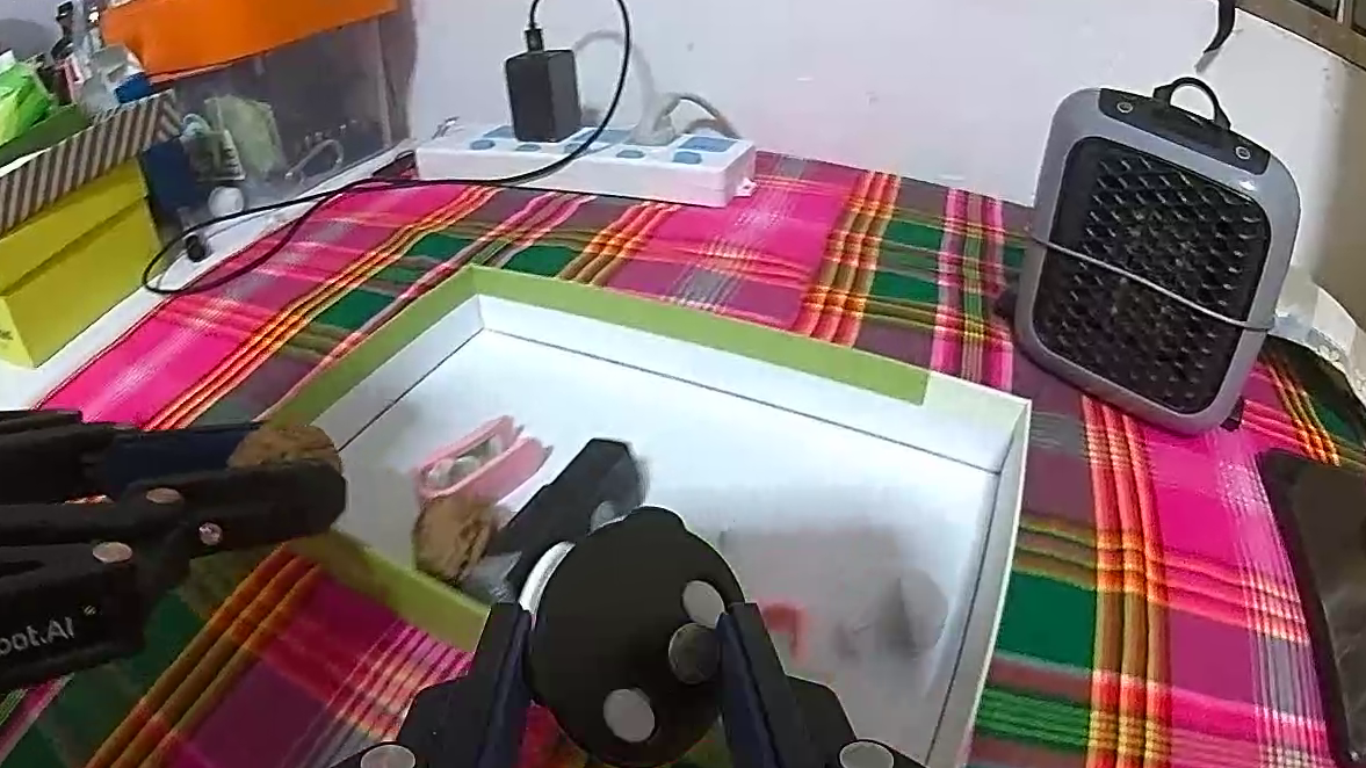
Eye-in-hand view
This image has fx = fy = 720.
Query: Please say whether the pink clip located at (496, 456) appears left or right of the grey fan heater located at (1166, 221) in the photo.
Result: Left
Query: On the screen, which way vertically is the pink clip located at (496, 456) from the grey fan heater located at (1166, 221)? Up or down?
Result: Down
